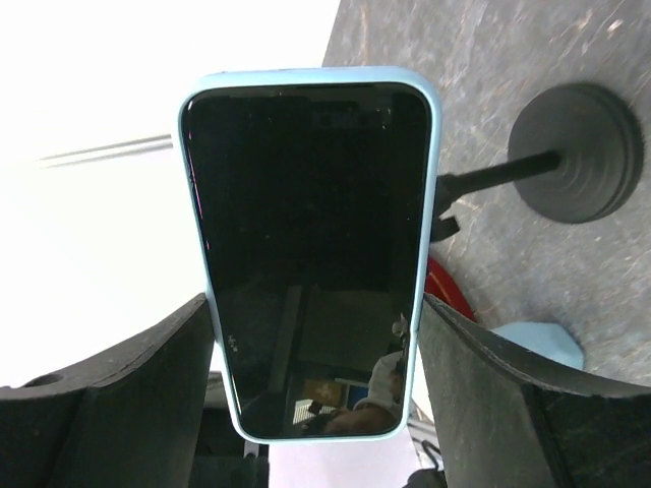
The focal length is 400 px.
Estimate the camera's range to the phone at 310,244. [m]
About 0.128 m
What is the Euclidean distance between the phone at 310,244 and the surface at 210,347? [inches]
About 1.9 in
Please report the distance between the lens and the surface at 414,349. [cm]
About 14.9 cm
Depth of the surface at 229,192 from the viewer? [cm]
About 11.7 cm
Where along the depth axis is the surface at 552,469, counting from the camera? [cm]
About 6.5 cm
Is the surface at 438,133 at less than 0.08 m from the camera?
No
